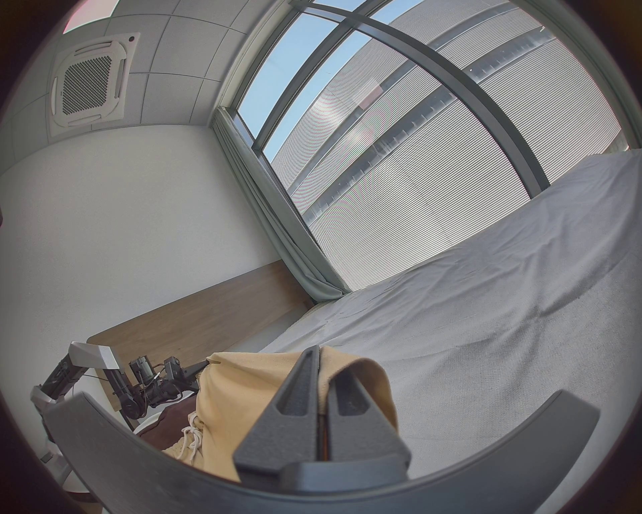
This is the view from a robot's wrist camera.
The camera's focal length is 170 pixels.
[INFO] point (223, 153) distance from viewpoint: 1566mm
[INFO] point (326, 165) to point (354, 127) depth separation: 190mm
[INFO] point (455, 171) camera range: 698mm
